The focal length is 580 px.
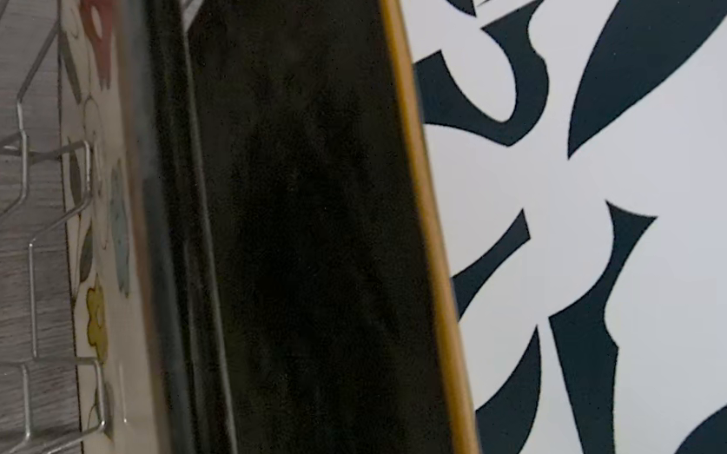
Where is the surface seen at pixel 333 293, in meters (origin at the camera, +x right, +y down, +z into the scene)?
(-0.008, 0.015, 0.147)

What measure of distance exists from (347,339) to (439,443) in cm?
3.4

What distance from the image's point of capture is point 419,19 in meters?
0.427

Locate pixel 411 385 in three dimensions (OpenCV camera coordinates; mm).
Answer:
(8, 29, 122)

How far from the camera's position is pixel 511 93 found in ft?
1.296

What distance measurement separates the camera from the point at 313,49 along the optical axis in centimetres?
15.2

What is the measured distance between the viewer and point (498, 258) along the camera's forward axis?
1.324 ft

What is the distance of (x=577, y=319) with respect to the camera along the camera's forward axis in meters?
0.380

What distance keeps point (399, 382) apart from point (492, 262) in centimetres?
28.7

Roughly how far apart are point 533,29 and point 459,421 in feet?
1.026

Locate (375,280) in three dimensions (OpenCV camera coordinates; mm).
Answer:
(1, 11, 132)

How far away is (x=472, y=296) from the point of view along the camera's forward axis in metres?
0.413

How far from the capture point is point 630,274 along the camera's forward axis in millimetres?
365

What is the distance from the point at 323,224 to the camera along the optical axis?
0.493 ft

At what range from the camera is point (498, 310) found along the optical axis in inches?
15.93

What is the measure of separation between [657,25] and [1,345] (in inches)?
13.74
